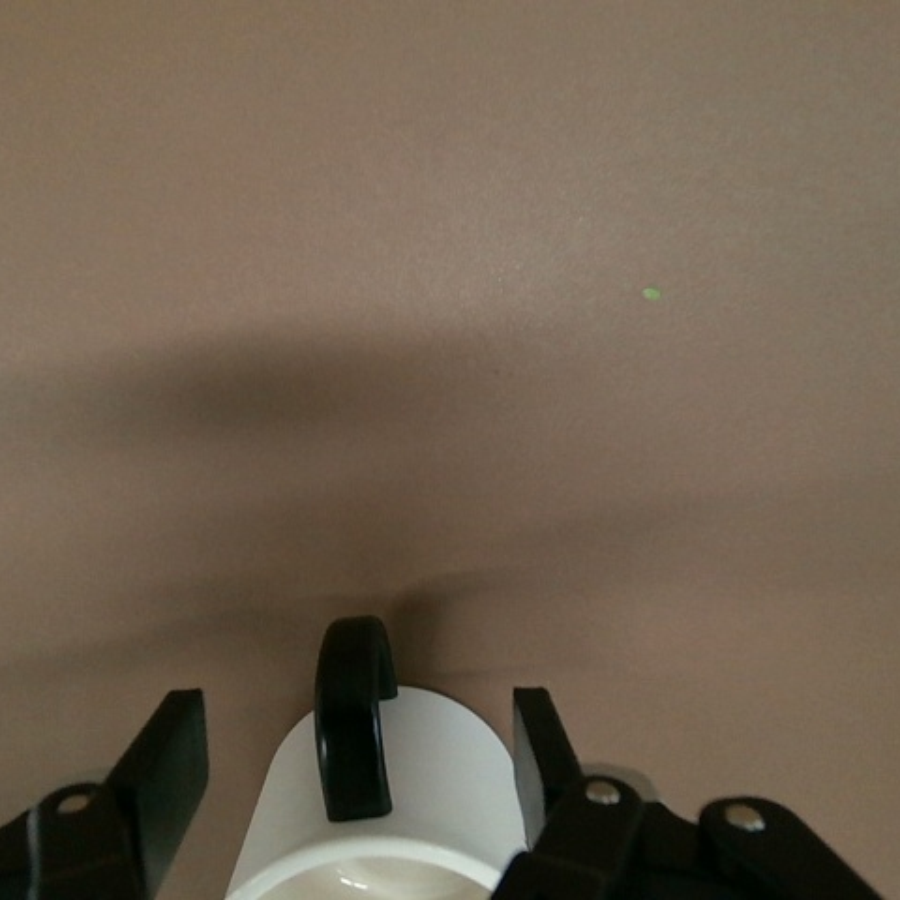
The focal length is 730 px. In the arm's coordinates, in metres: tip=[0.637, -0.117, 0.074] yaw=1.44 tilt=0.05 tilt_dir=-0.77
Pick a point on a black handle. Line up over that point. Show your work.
Black handle: at (357, 722)
Spot straight below the gripper: (365, 670)
Gap right in the picture ≈ -0.001 m
Gap up in the picture ≈ -0.008 m
Picture right, in the arm's axes = (cos(yaw), sin(yaw)) = (cos(1.44), sin(1.44)) = (0.130, 0.991)
Picture up, in the arm's axes = (-sin(yaw), cos(yaw)) = (-0.991, 0.130)
Move = gap right * picture right + gap up * picture up = -0.001 * (0.130, 0.991) + (-0.008) * (-0.991, 0.130) = (0.008, -0.002) m
New position = tip + move = (0.637, -0.117) + (0.008, -0.002) = (0.645, -0.119) m
Distance to move = sqrt(0.008^2 + (-0.002)^2) = 0.008 m
Already lined up (within 0.02 m)? 0.008 < 0.02, so yes
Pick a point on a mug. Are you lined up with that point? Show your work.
Mug: at (449, 788)
Spot straight below the gripper: (365, 670)
Gap right in the picture ≈ 0.022 m
Gap up in the picture ≈ -0.035 m
Picture right, in the arm's axes = (cos(yaw), sin(yaw)) = (cos(1.44), sin(1.44)) = (0.130, 0.991)
Picture up, in the arm's axes = (-sin(yaw), cos(yaw)) = (-0.991, 0.130)
Move = gap right * picture right + gap up * picture up = 0.022 * (0.130, 0.991) + (-0.035) * (-0.991, 0.130) = (0.038, 0.017) m
New position = tip + move = (0.637, -0.117) + (0.038, 0.017) = (0.675, -0.100) m
Distance to move = sqrt(0.038^2 + 0.017^2) = 0.042 m
Lined up (within 0.02 m)? 0.042 >= 0.02, so no
